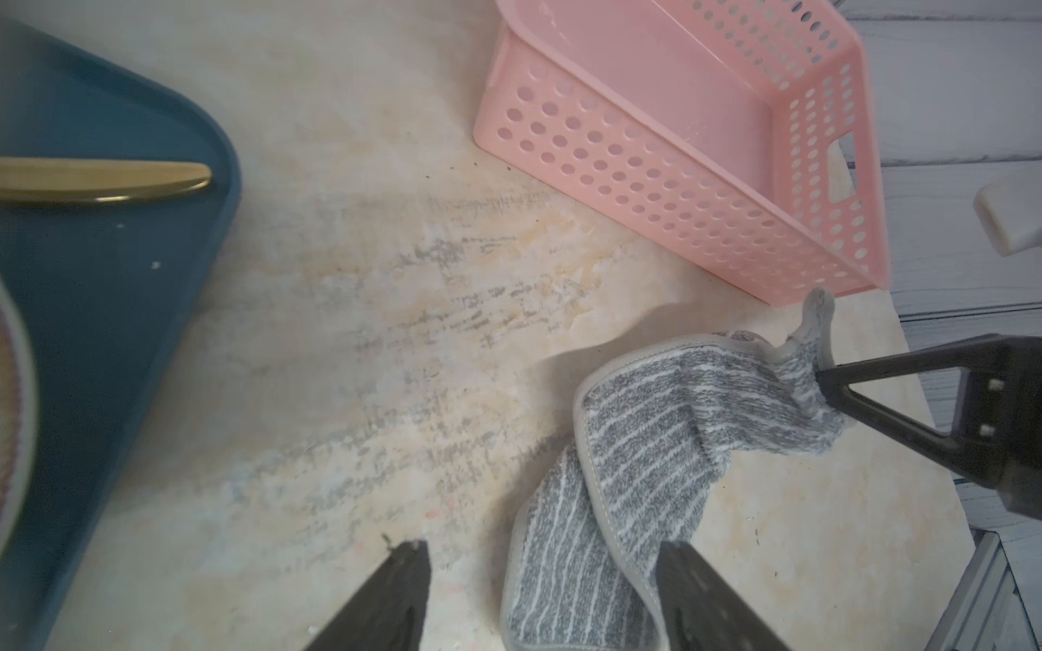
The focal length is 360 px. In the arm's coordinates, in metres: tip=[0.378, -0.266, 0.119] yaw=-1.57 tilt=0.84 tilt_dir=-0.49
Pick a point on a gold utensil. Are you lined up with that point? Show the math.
Gold utensil: at (113, 180)
Where the gripper would land if it went straight down: (435, 493)
Error right in the image ≈ -0.134 m
Error up in the image ≈ 0.117 m
Image right, in the arm's axes = (cos(yaw), sin(yaw)) = (cos(-1.57), sin(-1.57)) = (0.001, -1.000)
Image up, in the arm's axes = (-sin(yaw), cos(yaw)) = (1.000, 0.001)
Move = error right * image right + error up * image up = -0.134 * (0.001, -1.000) + 0.117 * (1.000, 0.001) = (0.117, 0.134) m
New position = tip + move = (0.378, -0.266) + (0.117, 0.134) = (0.495, -0.132) m
Length of the move = sqrt(0.117^2 + 0.134^2) = 0.178 m
Lined up (within 0.02 m)? 0.178 >= 0.02, so no
